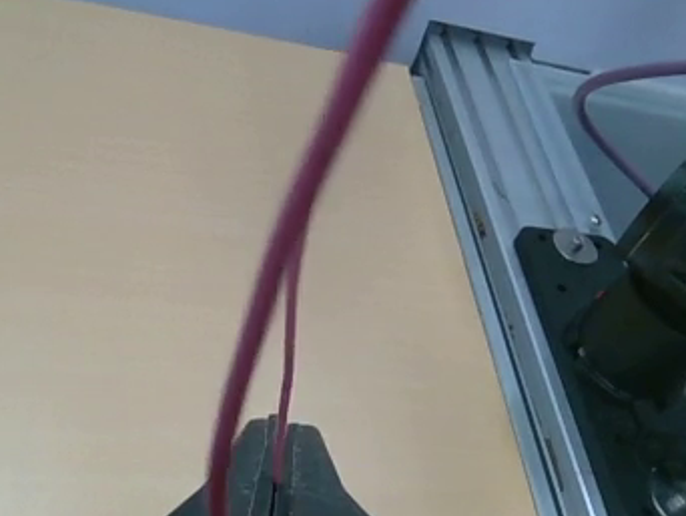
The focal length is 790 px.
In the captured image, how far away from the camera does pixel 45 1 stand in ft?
1.676

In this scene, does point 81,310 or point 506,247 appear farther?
point 506,247

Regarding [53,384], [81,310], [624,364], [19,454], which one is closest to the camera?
[19,454]

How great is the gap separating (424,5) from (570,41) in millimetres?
128

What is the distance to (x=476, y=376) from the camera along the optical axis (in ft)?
1.330

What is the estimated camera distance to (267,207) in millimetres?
442

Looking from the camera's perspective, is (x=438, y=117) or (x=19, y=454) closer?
(x=19, y=454)

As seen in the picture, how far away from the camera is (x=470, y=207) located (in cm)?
51.7

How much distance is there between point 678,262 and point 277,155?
236mm

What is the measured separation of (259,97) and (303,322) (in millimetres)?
181

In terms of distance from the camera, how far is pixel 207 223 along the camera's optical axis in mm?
421

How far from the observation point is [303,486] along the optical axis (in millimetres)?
103

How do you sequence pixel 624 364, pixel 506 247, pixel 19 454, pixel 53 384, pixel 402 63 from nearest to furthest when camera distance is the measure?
pixel 19 454 → pixel 53 384 → pixel 624 364 → pixel 506 247 → pixel 402 63

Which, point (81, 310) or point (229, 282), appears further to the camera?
point (229, 282)

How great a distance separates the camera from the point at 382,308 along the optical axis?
0.418 m

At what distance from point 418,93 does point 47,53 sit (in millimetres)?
257

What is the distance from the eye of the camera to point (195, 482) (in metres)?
0.315

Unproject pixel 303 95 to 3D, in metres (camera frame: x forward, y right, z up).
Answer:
(0.530, -0.026, 0.105)

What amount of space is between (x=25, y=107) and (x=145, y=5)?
15.3cm

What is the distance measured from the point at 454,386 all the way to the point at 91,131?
0.795 feet

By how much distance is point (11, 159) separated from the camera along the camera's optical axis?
0.408m

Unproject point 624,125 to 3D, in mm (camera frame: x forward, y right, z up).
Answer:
(631, 218, 101)

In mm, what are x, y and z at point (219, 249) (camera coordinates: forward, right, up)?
(409, -64, 4)
